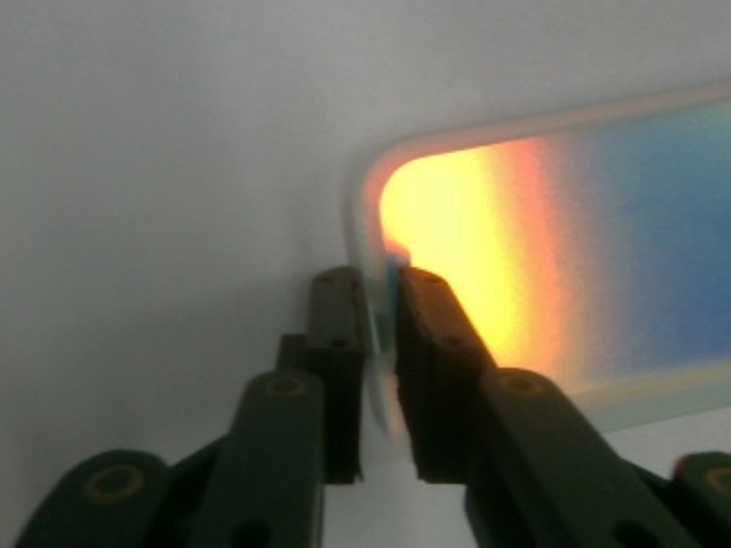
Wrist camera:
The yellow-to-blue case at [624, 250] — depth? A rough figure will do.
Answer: About 4 in.
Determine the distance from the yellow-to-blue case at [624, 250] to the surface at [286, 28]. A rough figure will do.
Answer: About 3 in.
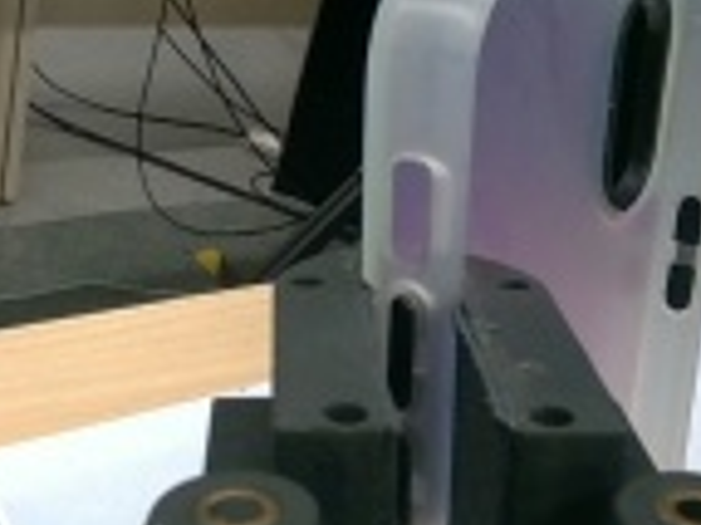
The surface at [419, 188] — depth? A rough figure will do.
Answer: About 4 in.
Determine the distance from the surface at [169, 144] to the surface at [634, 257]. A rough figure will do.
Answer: About 80 in.
